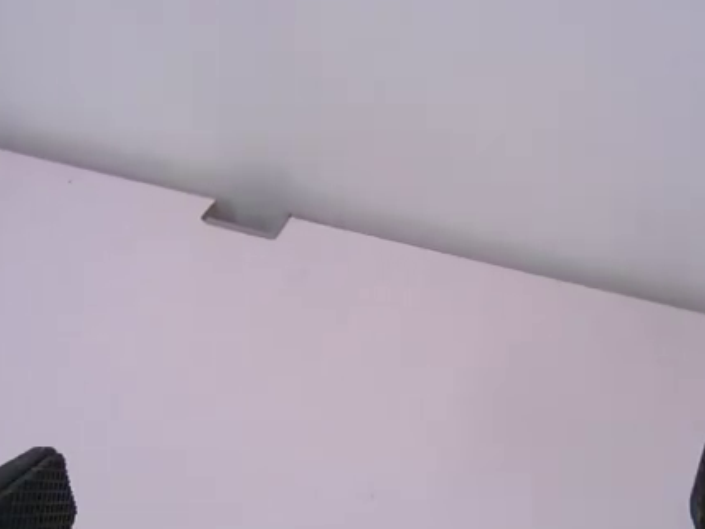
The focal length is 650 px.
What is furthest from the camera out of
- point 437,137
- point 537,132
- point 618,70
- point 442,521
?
point 437,137

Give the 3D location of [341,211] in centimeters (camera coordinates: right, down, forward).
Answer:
(-0.8, -4.3, 52.7)

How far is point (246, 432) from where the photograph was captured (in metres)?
0.368

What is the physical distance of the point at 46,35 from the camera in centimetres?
51.3

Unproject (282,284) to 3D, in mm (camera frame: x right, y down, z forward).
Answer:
(-49, 14, 460)

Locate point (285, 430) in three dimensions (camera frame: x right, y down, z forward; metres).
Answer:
(-0.037, 0.094, 0.369)

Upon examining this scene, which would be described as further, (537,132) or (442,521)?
(537,132)

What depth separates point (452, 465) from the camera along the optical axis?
35.6 cm

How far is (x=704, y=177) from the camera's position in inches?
16.15

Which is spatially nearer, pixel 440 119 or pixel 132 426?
pixel 132 426

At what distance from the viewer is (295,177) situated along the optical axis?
52.0 cm

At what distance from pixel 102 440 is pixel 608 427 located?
11.35 inches

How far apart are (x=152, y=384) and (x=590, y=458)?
0.844 ft

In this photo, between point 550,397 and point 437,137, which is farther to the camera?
point 437,137

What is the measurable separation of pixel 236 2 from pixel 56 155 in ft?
0.843

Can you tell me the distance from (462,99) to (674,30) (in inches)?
5.31

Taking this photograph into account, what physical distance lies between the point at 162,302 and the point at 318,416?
5.55 inches

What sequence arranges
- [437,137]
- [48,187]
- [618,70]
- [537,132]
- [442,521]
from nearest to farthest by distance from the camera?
[442,521], [618,70], [537,132], [437,137], [48,187]

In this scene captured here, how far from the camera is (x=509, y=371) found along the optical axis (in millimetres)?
407

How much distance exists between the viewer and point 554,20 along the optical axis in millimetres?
380

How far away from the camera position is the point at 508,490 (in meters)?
0.346

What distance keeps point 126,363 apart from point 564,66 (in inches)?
12.89

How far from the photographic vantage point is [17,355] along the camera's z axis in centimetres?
40.3
